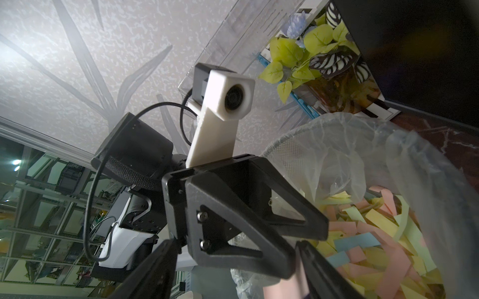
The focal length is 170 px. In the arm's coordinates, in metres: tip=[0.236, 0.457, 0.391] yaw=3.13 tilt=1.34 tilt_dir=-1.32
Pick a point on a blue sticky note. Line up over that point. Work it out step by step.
Blue sticky note: pixel (365, 240)
Where the gripper would land: (253, 252)
Error right in the picture ~ 0.000 m
Error up in the picture ~ 0.066 m
Picture right, in the arm's axes = (cos(yaw), sin(yaw)) = (cos(3.13), sin(3.13)) = (-1.000, 0.012)
Picture up, in the arm's axes = (-sin(yaw), cos(yaw)) = (-0.012, -1.000)
Move = error right * picture right + error up * picture up = 0.000 * (-1.000, 0.012) + 0.066 * (-0.012, -1.000) = (-0.001, -0.066) m
Goal = tip + move = (0.236, 0.457) + (-0.001, -0.066) = (0.235, 0.391) m
Length of the move = sqrt((-0.001)**2 + (-0.066)**2) = 0.066 m
Lined up already (within 0.02 m)? 0.066 >= 0.02, so no
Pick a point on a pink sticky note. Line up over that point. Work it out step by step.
Pink sticky note: pixel (400, 263)
Where the gripper would land: (253, 252)
Error right in the picture ~ 0.029 m
Error up in the picture ~ 0.031 m (measured parallel to the ground, though from here the point appears below the landing spot)
Picture right, in the arm's axes = (cos(yaw), sin(yaw)) = (cos(3.13), sin(3.13)) = (-1.000, 0.012)
Picture up, in the arm's axes = (-sin(yaw), cos(yaw)) = (-0.012, -1.000)
Move = error right * picture right + error up * picture up = 0.029 * (-1.000, 0.012) + 0.031 * (-0.012, -1.000) = (-0.029, -0.031) m
Goal = tip + move = (0.236, 0.457) + (-0.029, -0.031) = (0.207, 0.426) m
Length of the move = sqrt((-0.029)**2 + (-0.031)**2) = 0.042 m
Lined up already (within 0.02 m)? 0.042 >= 0.02, so no
